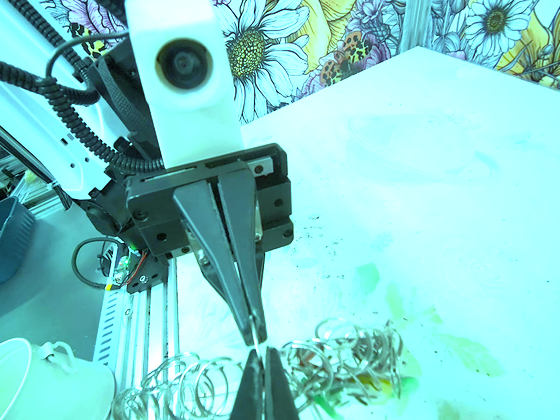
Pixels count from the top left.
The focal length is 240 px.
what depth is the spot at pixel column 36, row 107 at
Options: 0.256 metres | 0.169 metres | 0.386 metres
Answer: 0.256 metres
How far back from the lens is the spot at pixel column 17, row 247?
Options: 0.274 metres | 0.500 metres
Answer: 0.500 metres
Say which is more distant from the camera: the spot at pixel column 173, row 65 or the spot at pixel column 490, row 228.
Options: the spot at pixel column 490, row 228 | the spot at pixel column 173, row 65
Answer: the spot at pixel column 490, row 228
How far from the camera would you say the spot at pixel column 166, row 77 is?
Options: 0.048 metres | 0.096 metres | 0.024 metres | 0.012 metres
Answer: 0.096 metres
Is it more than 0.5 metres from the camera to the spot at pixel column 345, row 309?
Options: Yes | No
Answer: No
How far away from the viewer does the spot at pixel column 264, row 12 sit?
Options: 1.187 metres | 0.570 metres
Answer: 0.570 metres
